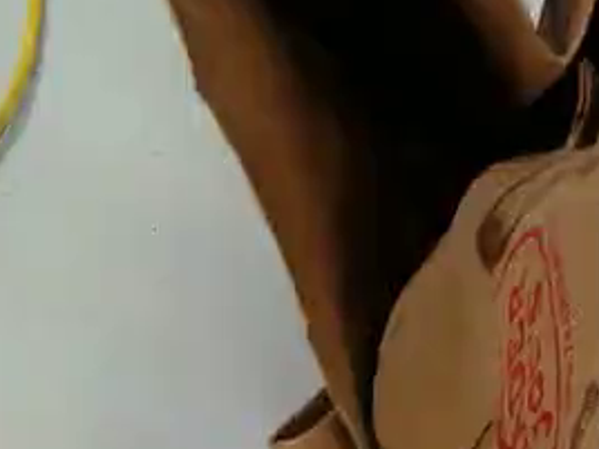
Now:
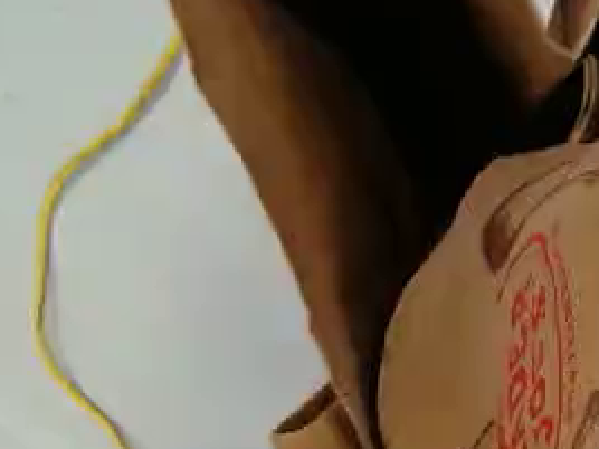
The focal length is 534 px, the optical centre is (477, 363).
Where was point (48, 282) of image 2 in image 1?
out of view
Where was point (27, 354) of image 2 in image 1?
out of view
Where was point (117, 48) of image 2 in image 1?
out of view
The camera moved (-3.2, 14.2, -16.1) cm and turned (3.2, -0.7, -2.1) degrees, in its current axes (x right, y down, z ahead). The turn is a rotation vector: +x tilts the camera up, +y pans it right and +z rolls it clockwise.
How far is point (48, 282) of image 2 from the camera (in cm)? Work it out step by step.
Match in image 1: out of view, so can't triangulate
Depth ≈ 77.9 cm
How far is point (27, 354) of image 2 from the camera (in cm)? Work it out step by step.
Match in image 1: out of view, so can't triangulate
Depth ≈ 81.5 cm
